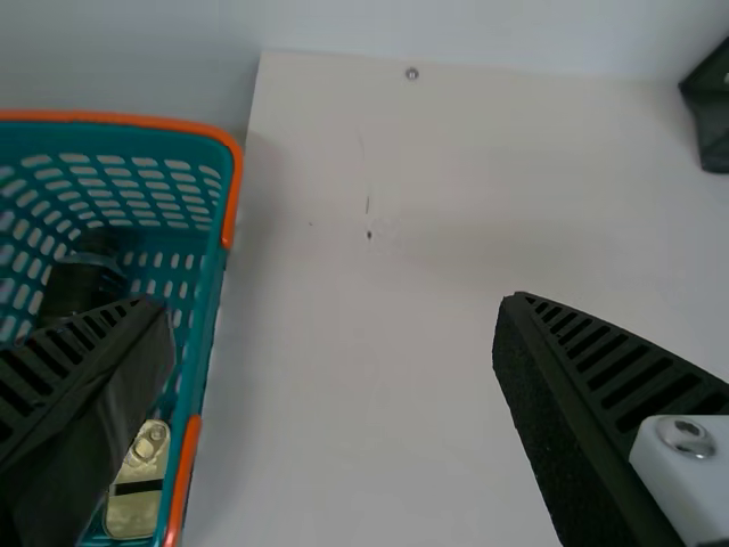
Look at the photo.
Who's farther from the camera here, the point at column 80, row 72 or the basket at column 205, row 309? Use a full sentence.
Of the two, the point at column 80, row 72 and the basket at column 205, row 309, the farther is the point at column 80, row 72.
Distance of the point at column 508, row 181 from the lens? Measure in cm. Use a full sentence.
The camera sees the point at column 508, row 181 at a depth of 45.1 cm.
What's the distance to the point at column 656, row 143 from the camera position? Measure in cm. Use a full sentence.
The distance between the lens and the point at column 656, row 143 is 48.2 cm.
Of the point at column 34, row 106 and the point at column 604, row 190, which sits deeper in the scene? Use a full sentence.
Checking the point at column 34, row 106 against the point at column 604, row 190, the farther from the camera turns out to be the point at column 34, row 106.
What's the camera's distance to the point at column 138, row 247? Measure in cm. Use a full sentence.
Relative to the camera, the point at column 138, row 247 sits at a depth of 55.3 cm.
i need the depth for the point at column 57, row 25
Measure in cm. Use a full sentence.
Measured from the camera, the point at column 57, row 25 is 47.7 cm away.
